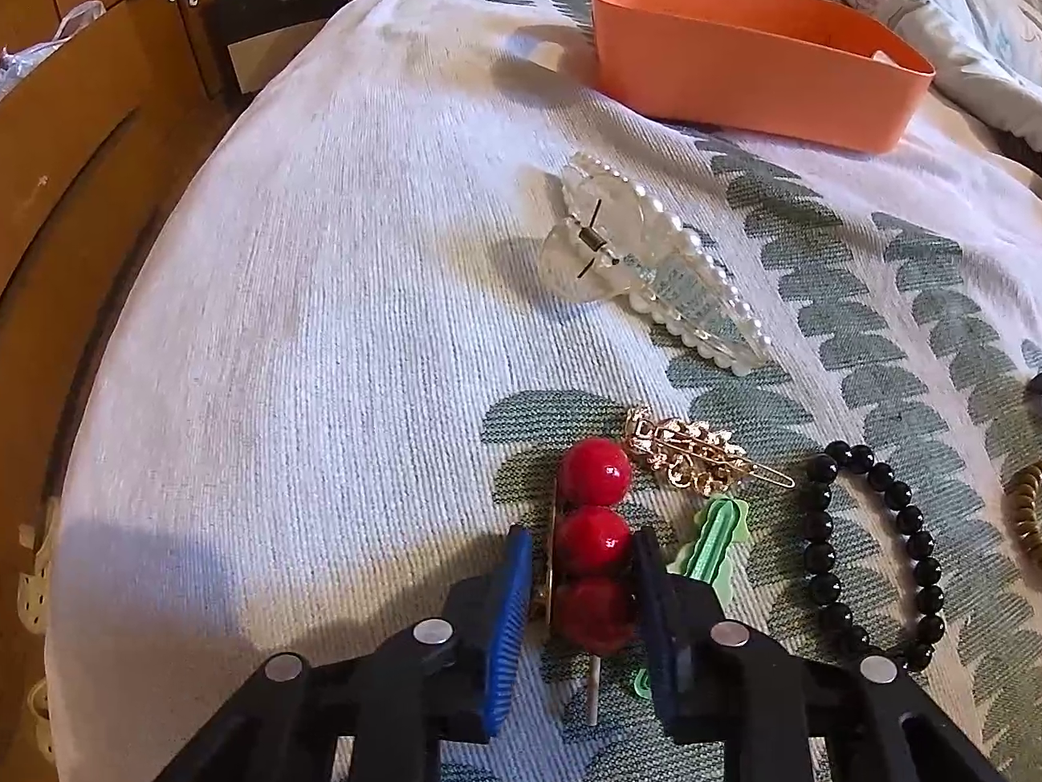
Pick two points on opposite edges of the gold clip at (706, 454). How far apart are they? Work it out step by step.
Physical span ≈ 1.9 cm
Edge pixels: (696, 492), (714, 429)
Span in the image = √((714 − 696)² + (492 − 429)²) = 66 px
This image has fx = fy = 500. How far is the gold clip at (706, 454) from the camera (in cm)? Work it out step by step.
Distance from the camera = focal length × physical span ÷ span in the image = 500 × 1.9 ÷ 66 = 14.4 cm
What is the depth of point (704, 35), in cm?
17.5
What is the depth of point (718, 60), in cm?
18.7
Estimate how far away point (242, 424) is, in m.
0.124
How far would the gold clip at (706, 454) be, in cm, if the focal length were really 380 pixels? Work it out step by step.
Distance from the camera = focal length × physical span ÷ span in the image = 380 × 1.9 ÷ 66 = 10.9 cm
